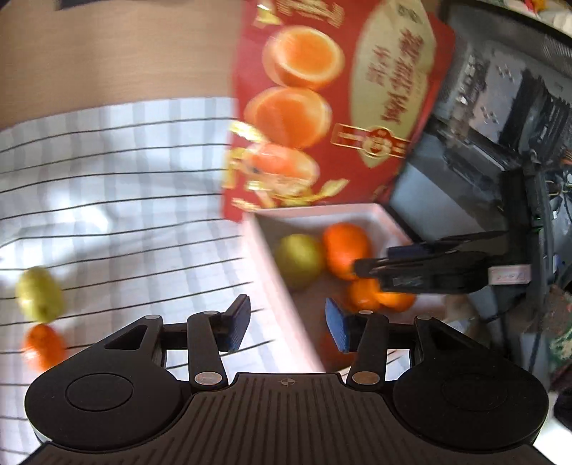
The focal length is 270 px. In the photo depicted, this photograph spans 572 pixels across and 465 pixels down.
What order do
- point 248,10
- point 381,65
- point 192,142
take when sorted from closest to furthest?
1. point 248,10
2. point 381,65
3. point 192,142

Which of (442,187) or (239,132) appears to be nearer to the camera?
(239,132)

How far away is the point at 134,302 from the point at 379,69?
1.220ft

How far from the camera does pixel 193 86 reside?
28.5 centimetres

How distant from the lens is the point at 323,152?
29.9 cm

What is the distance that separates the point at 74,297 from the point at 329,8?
0.421 meters

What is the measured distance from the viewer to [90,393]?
43 mm

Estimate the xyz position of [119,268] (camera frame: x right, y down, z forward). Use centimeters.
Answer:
(-20.2, 3.9, 27.6)

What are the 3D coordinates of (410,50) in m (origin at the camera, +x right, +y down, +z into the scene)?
(0.148, -0.219, 0.235)

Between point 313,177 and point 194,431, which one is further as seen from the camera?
point 313,177

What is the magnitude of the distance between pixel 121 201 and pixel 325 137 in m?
0.254

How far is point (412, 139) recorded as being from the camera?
1.046 ft

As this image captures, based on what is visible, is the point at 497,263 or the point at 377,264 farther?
the point at 377,264

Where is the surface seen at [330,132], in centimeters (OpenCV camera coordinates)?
(5.0, -11.7, 28.4)

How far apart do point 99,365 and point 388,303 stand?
28.5 centimetres

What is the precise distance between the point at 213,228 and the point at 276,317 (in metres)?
0.175

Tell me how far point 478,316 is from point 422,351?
328 mm

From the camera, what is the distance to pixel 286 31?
21.2 cm

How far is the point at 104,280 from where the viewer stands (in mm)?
259

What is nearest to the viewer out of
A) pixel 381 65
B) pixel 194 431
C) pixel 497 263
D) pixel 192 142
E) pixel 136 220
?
pixel 194 431

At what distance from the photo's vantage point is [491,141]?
0.278 m

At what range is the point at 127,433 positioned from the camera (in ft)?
0.119

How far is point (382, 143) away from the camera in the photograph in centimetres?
30.5
